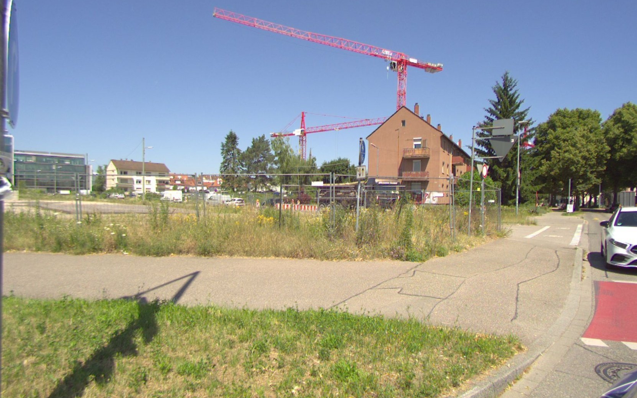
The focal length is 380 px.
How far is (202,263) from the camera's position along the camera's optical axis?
312 inches

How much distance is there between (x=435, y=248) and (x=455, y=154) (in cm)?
4930

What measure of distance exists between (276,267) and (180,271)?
6.05 ft

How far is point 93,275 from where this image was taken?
6733 millimetres

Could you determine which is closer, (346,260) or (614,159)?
(346,260)

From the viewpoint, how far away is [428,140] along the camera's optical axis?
48043mm

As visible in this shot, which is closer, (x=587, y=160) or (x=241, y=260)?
(x=241, y=260)

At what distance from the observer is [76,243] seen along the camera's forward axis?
9036 millimetres

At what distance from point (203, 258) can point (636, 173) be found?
246 feet

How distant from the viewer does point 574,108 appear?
70020mm

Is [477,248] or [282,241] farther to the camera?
[477,248]

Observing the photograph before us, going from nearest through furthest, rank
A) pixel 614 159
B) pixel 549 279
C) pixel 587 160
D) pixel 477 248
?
1. pixel 549 279
2. pixel 477 248
3. pixel 587 160
4. pixel 614 159

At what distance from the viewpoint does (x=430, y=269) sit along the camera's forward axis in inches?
314

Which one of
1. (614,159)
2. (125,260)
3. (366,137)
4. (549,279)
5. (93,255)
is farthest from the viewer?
(614,159)

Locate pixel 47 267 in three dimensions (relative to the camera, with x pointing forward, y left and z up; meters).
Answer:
(7.37, 5.36, -1.29)

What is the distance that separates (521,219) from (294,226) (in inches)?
887

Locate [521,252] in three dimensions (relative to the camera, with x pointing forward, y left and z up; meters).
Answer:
(10.45, -5.47, -1.38)

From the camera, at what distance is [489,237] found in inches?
523

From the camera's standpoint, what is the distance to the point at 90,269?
721 cm

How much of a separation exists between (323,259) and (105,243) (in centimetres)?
537

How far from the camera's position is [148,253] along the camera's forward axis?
8.82 meters

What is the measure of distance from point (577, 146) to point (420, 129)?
28.4m

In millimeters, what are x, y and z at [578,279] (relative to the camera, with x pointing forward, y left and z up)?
(7578, -5078, -1514)
